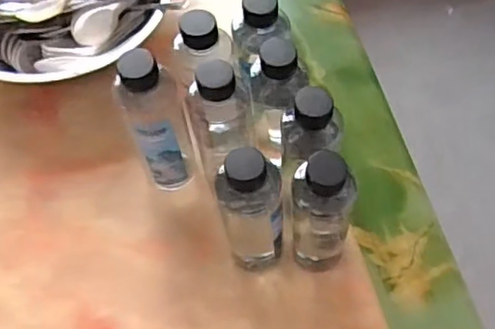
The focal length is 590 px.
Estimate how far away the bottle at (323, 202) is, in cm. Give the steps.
Edges: (322, 149), (322, 270)
Actual size ≈ 10.7 cm
Size in the image = 270 - 149 = 121 px
Distance from the camera = focal length * actual size / size in the image = 590 * 10.7 / 121 = 52.2 cm
